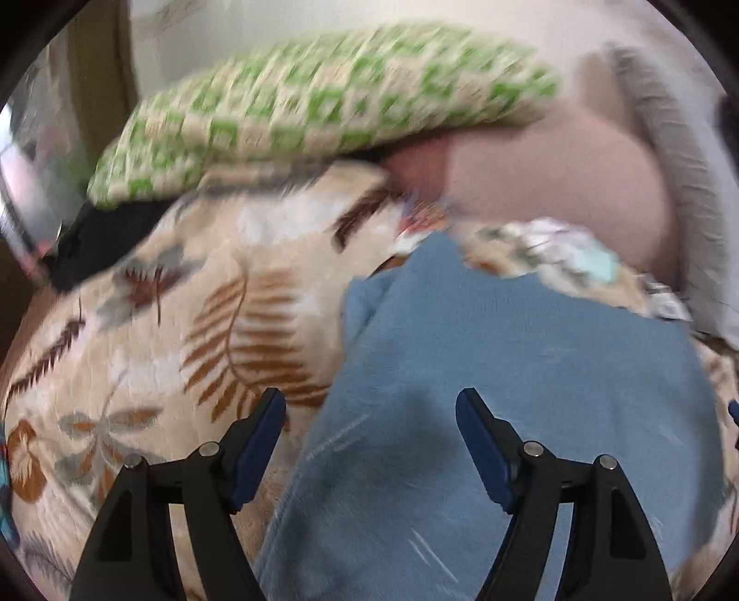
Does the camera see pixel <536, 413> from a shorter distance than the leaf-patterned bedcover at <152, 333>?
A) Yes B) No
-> A)
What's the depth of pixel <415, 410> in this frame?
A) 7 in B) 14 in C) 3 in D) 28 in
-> A)
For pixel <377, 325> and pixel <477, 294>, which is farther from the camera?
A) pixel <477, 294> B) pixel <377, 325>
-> A)
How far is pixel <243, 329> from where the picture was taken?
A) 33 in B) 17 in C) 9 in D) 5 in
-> C)
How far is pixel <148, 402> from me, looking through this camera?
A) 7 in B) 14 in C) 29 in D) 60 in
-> A)
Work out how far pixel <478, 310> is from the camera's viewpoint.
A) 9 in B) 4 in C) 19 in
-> A)
